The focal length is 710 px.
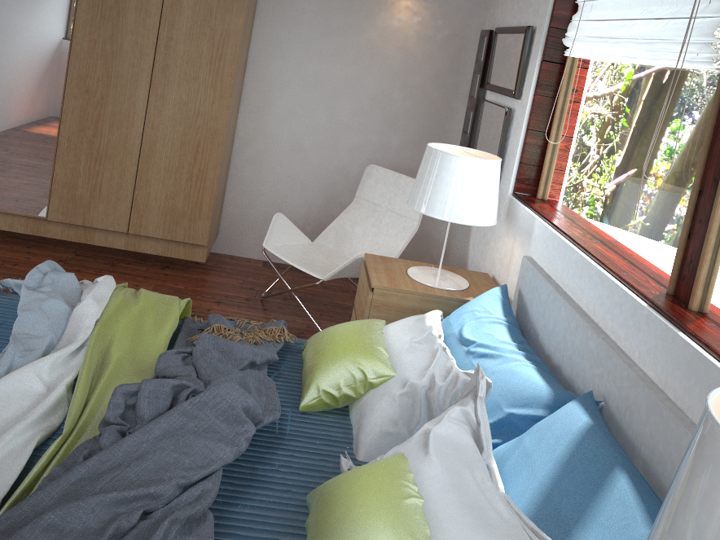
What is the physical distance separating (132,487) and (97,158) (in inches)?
100

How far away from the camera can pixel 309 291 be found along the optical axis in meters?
4.30

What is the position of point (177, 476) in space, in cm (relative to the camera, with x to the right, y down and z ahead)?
(-42, 46, 174)

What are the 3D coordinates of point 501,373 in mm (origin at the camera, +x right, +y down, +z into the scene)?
(450, 320, 2384)

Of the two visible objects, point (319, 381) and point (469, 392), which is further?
point (319, 381)

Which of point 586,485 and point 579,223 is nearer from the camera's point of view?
point 586,485

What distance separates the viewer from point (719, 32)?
2.04 m

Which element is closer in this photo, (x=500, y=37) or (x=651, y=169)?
(x=651, y=169)

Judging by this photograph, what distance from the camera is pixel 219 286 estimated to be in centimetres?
410

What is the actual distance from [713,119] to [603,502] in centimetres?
108

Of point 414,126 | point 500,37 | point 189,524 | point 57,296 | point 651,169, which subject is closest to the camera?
point 189,524

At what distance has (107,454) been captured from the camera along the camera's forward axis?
175cm

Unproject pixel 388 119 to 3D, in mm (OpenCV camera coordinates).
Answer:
(180, -943, 4420)

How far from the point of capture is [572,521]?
5.84 ft

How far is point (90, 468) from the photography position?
5.60 feet

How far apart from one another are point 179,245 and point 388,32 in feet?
5.88

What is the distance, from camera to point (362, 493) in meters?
1.73

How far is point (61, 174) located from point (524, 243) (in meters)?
2.46

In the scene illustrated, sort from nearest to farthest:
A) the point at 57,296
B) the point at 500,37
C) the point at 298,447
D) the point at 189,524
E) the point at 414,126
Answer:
the point at 189,524, the point at 298,447, the point at 57,296, the point at 500,37, the point at 414,126

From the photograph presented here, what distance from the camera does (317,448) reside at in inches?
87.5

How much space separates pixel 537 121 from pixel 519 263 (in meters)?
0.69

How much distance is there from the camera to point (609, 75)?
2755mm

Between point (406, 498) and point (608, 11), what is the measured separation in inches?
81.7
